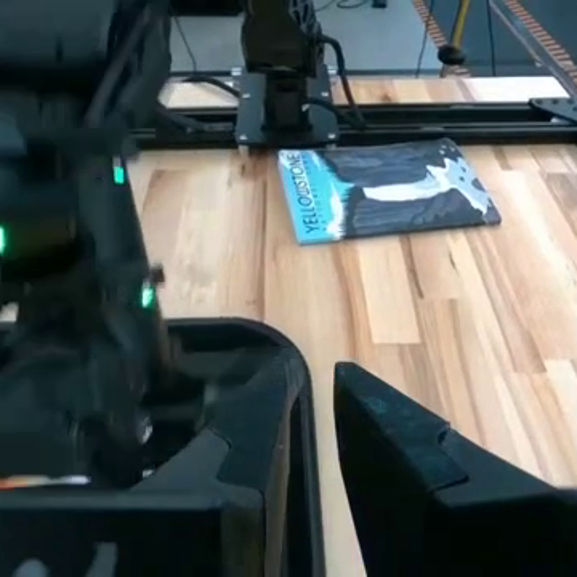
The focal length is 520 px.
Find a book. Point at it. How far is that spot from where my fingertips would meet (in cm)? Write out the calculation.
Where the fingertips would meet: pixel (315, 380), depth ≈ 10.9 cm
Book: pixel (372, 191), depth ≈ 58.4 cm
Ahead = object depth − fingertip depth = 58.4 − 10.9 = 47.5 cm
Right of the fingertips ≈ 11.0 cm
Down from the fingertips ≈ -13.1 cm
Total distance = √(ahead² + right² + down²) = √(47.5² + 11.0² + (-13.1)²) = 50.5 cm
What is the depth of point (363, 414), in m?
0.09
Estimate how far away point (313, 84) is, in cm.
70.0
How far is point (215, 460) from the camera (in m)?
0.07
